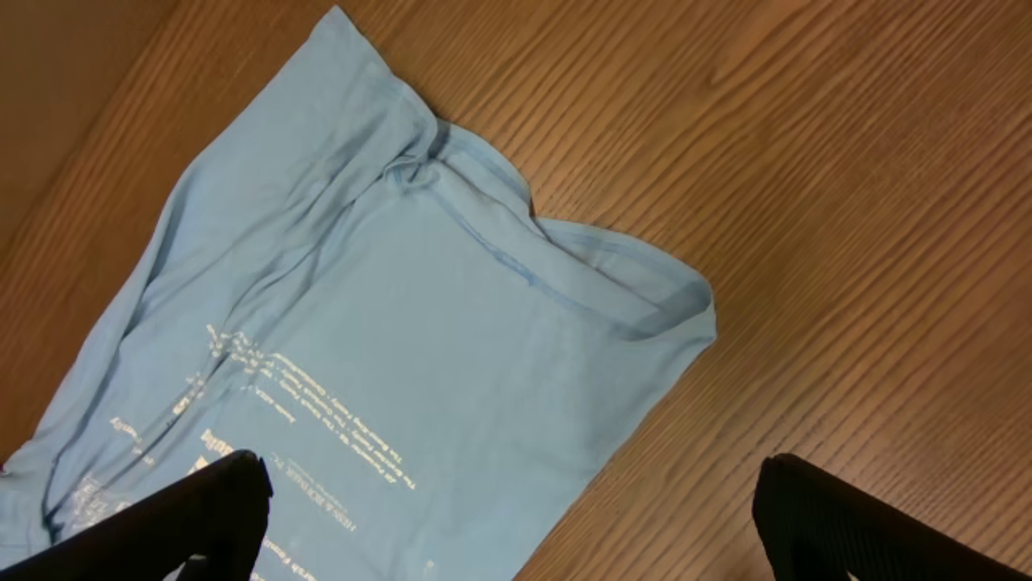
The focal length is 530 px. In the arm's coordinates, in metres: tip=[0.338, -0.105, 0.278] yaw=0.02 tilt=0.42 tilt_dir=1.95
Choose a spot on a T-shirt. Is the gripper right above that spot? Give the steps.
T-shirt: pixel (378, 330)
Going straight down, the gripper lands at: (574, 324)
Offset right in the picture ≈ -0.151 m
Offset up in the picture ≈ -0.009 m
Picture right, in the arm's axes = (cos(yaw), sin(yaw)) = (cos(0.02), sin(0.02)) = (1.000, 0.020)
Picture up, in the arm's axes = (-sin(yaw), cos(yaw)) = (-0.020, 1.000)
Move = offset right · picture right + offset up · picture up = -0.151 · (1.000, 0.020) + (-0.009) · (-0.020, 1.000) = (-0.151, -0.012) m
Target = tip + move = (0.338, -0.105) + (-0.151, -0.012) = (0.187, -0.117) m
Distance to move = √((-0.151)² + (-0.012)²) = 0.151 m
Lined up (within 0.02 m)? 0.151 ≥ 0.02, so no
